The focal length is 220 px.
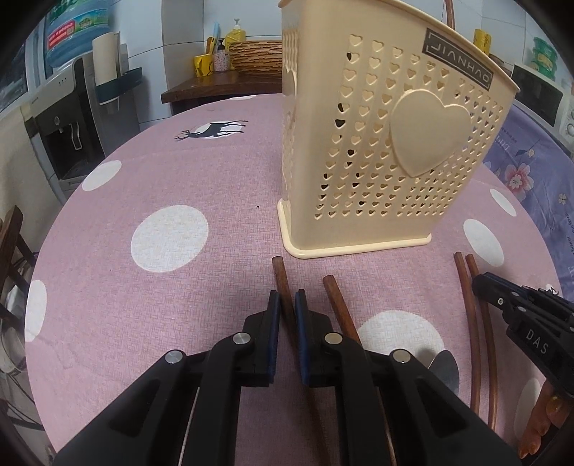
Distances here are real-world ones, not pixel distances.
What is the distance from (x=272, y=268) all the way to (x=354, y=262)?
5.8cm

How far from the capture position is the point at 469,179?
11.1 centimetres

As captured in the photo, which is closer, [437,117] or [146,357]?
[437,117]

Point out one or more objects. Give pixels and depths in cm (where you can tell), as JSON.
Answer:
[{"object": "brown wooden handle", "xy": [280, 276], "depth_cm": 13.9}, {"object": "beige perforated utensil holder", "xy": [387, 143], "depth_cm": 8.8}, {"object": "water dispenser", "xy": [65, 125]}, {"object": "metal spoon bowl", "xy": [445, 369], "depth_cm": 8.9}]

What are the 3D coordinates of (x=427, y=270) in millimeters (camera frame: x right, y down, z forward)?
(112, 23, 150)

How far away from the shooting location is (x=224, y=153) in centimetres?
23.8

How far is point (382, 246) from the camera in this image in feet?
0.513

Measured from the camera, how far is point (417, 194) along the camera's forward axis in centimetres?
11.8

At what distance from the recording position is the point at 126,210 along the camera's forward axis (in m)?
0.174

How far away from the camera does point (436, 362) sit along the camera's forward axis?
0.317 feet

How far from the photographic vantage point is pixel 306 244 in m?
0.144

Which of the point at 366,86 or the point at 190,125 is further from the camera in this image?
the point at 190,125

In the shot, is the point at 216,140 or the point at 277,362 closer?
the point at 277,362

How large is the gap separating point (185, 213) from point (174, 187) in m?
0.045

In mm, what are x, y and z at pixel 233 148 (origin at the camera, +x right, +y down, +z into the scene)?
(-66, -113, 245)

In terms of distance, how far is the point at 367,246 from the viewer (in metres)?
0.155

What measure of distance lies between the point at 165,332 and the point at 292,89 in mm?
147

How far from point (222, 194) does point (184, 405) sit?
6.71 inches
